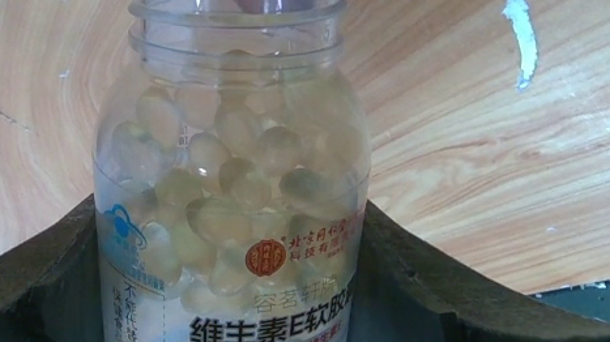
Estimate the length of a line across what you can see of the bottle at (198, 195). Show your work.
Physical size ≈ 4.6 cm
Edges: (96, 195), (365, 195)
Apparent size = 365 - 96 = 269 px
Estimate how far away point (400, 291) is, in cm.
8.5
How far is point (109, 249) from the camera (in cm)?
9.8
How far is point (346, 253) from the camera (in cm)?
9.7
